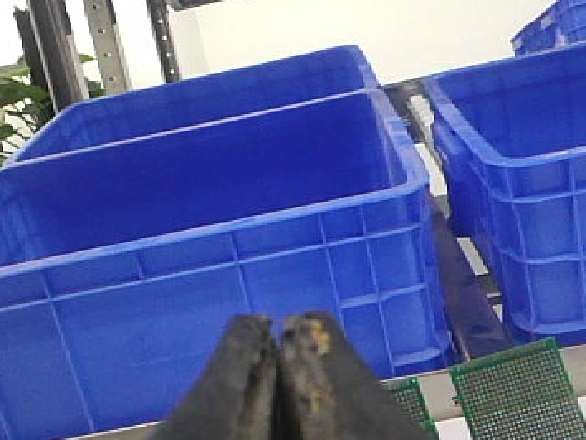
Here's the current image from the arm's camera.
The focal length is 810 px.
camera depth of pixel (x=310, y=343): 10.8cm
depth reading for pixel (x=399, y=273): 58.7cm
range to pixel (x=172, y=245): 57.3cm
